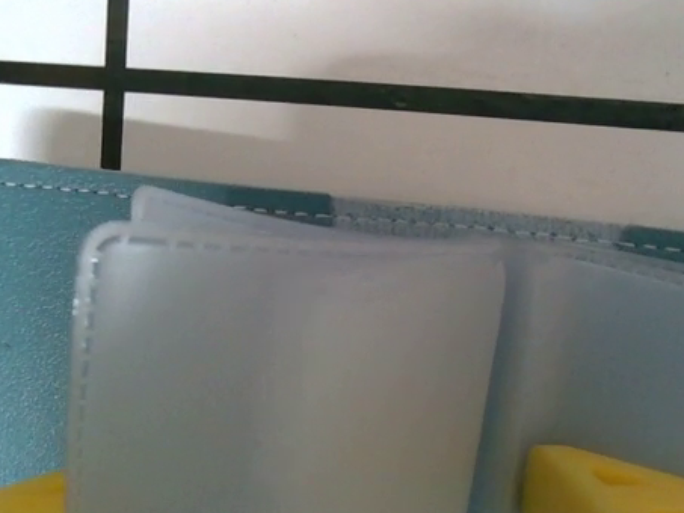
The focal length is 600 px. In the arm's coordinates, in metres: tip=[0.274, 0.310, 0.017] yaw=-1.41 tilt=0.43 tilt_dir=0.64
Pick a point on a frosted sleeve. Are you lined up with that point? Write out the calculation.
Frosted sleeve: pixel (283, 421)
Where the gripper would land: (338, 481)
Gap right in the picture: about 0.000 m
Gap up in the picture: about 0.020 m
Picture right, in the arm's axes = (cos(yaw), sin(yaw)) = (cos(-1.41), sin(-1.41)) = (0.160, -0.987)
Picture up, in the arm's axes = (-sin(yaw), cos(yaw)) = (0.987, 0.160)
Move = gap right * picture right + gap up * picture up = 0.000 * (0.160, -0.987) + 0.020 * (0.987, 0.160) = (0.020, 0.003) m
Target = tip + move = (0.274, 0.310) + (0.020, 0.003) = (0.294, 0.313) m
Distance to move = sqrt(0.020^2 + 0.003^2) = 0.02022 m
Lined up (within 0.02 m)? 0.02022 >= 0.02, so no
